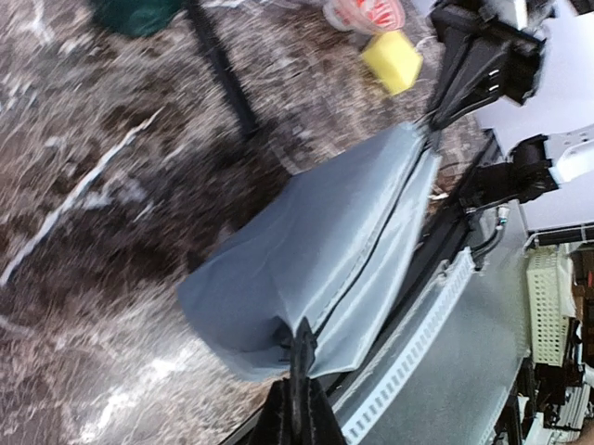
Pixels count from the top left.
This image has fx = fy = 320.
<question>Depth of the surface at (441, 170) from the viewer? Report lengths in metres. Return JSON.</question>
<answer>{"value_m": 0.423}</answer>
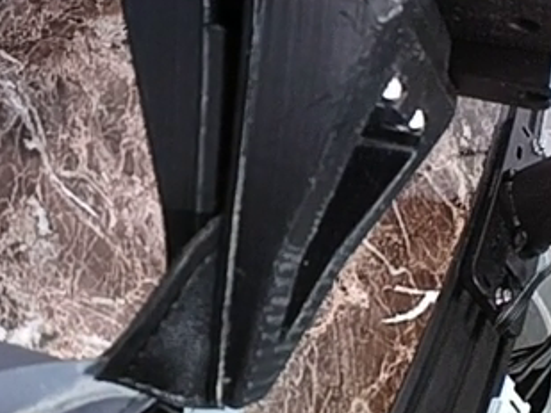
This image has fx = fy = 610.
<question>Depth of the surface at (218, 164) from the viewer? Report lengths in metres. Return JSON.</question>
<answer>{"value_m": 0.101}</answer>
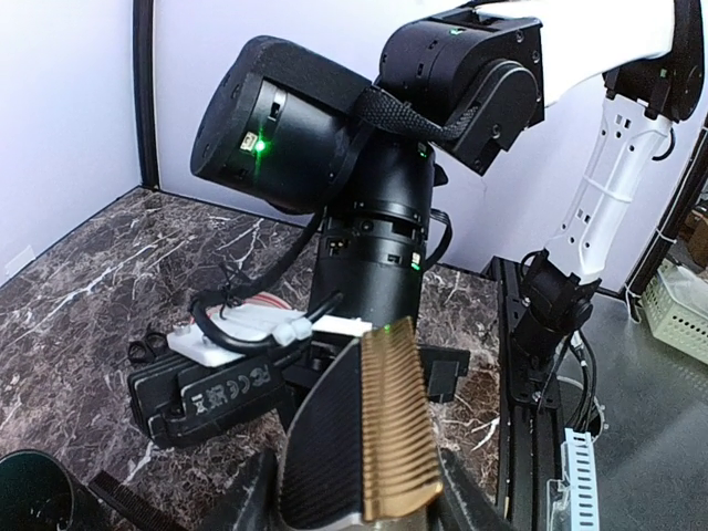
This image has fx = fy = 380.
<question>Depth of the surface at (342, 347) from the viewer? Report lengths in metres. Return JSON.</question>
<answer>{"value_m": 0.153}</answer>
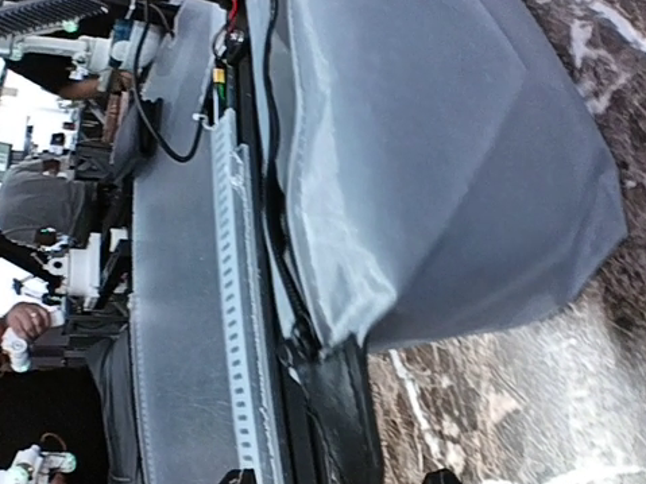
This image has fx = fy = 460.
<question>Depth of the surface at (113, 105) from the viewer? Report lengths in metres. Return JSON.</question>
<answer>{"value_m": 2.854}</answer>
